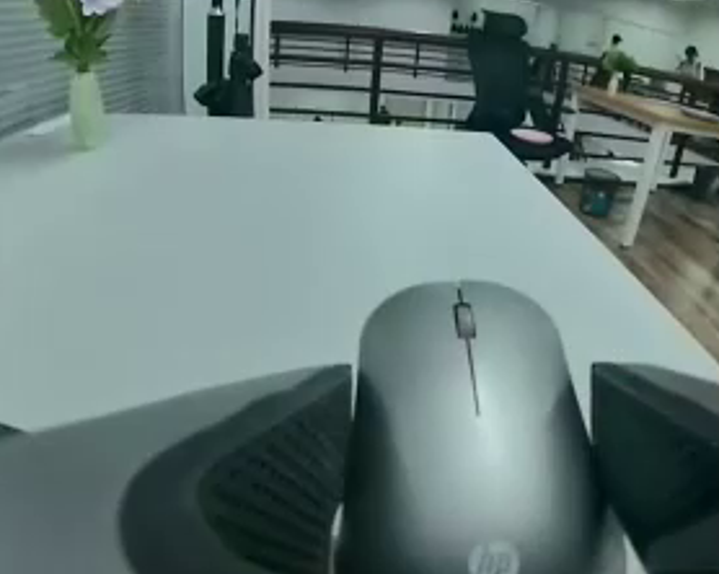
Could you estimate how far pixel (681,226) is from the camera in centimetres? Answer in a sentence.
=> Seen from the camera, pixel (681,226) lies at a depth of 197.5 centimetres.
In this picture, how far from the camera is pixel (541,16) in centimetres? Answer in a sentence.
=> The image puts pixel (541,16) at a depth of 400.1 centimetres.
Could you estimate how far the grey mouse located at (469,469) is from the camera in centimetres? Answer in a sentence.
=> The image puts the grey mouse located at (469,469) at a depth of 7.9 centimetres.
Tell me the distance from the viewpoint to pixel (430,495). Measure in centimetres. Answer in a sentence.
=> Pixel (430,495) lies at roughly 8.0 centimetres from the camera.
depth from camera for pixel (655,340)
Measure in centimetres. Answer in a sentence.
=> In this image, the depth of pixel (655,340) is roughly 25.9 centimetres.
